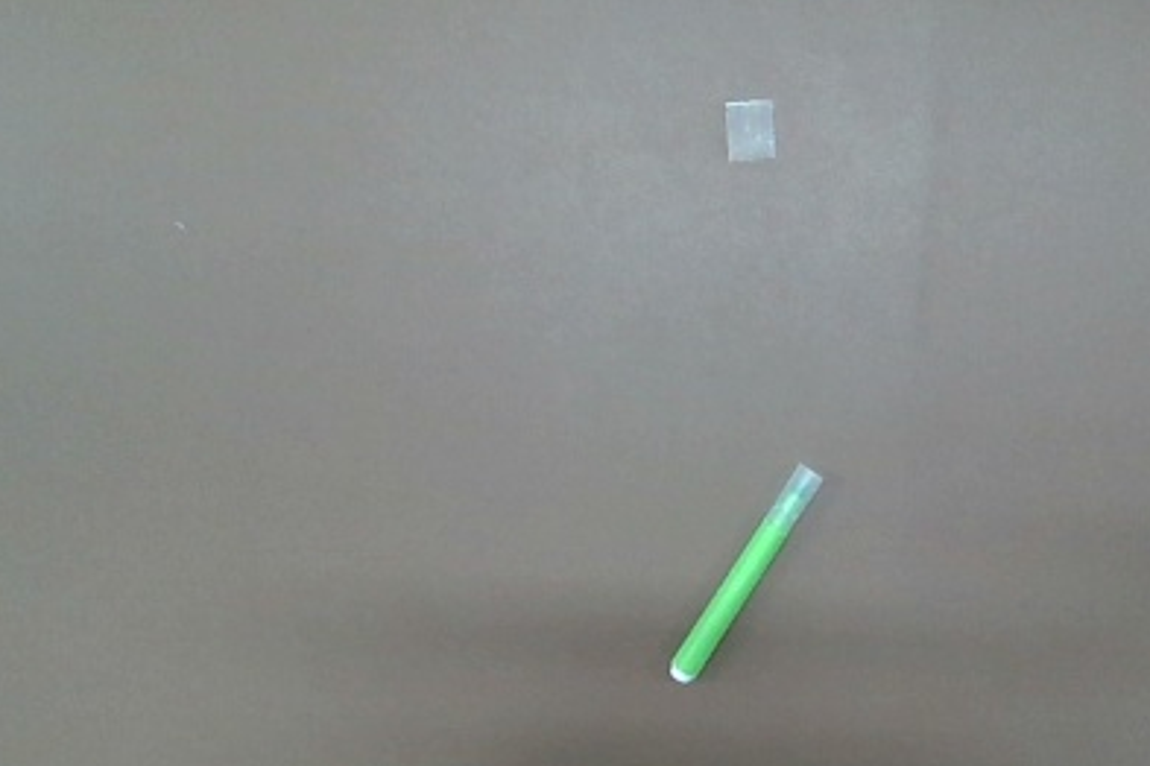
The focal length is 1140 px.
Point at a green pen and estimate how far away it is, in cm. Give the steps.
Pixel: (744, 577)
Edges: (676, 680), (812, 472)
Span in the image = √((812 − 676)² + (680 − 472)²) = 249 px
Actual span ≈ 13.1 cm
Distance from the camera = focal length × actual span / span in the image = 1140 × 13.1 / 249 = 60.0 cm
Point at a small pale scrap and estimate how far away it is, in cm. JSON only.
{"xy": [750, 121], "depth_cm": 57.6}
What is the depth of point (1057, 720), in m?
0.60
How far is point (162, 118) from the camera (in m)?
0.59
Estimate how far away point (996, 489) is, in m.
0.59
